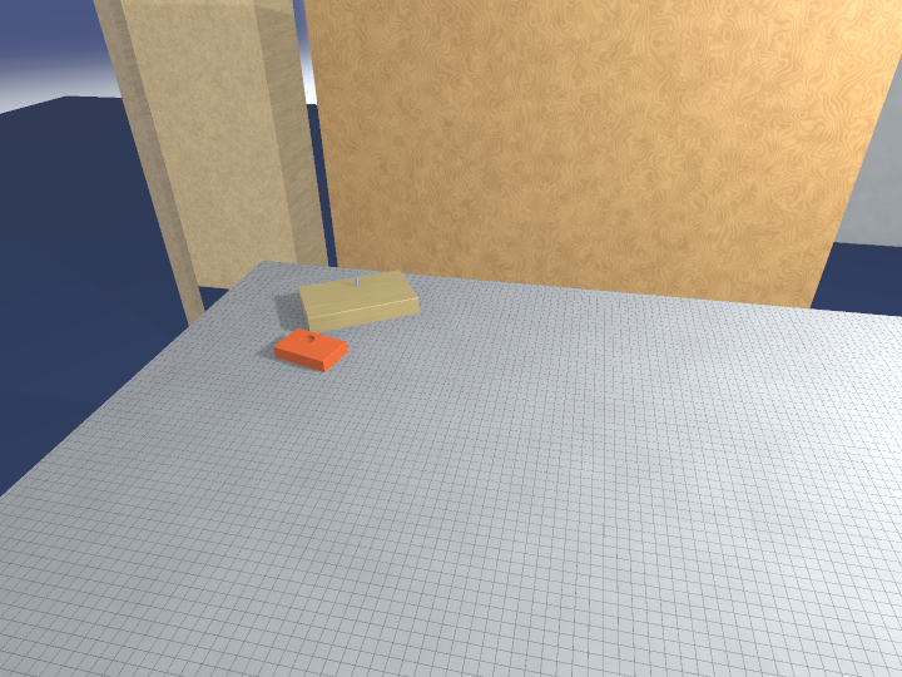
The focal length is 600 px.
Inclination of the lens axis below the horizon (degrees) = 33
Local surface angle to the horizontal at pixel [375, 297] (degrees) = 0
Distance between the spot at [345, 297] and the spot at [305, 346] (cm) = 10.3
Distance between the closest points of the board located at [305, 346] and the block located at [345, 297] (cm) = 1.3
